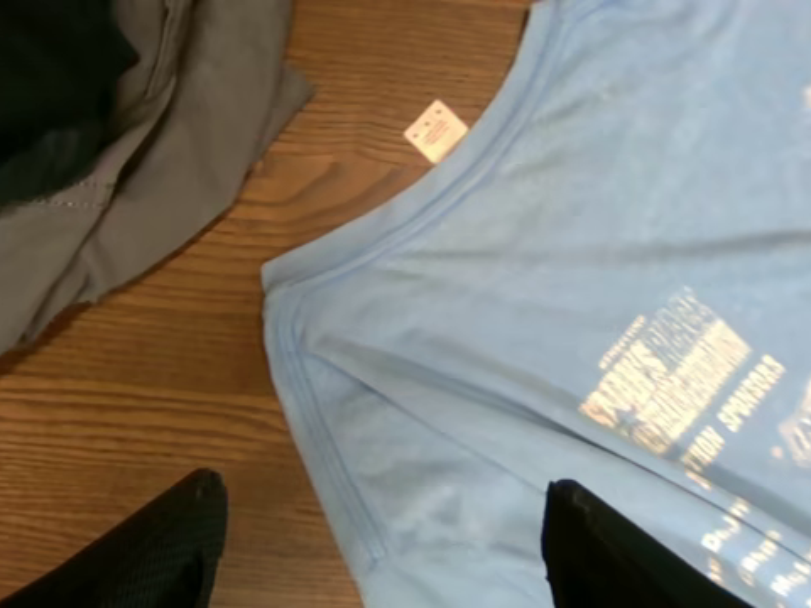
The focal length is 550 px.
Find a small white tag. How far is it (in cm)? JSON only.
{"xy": [438, 132], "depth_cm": 28.3}
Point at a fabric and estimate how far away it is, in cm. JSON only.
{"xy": [617, 313], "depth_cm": 28.4}
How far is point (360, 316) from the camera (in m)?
0.279
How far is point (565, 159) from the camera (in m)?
0.285
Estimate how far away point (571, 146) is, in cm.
28.5
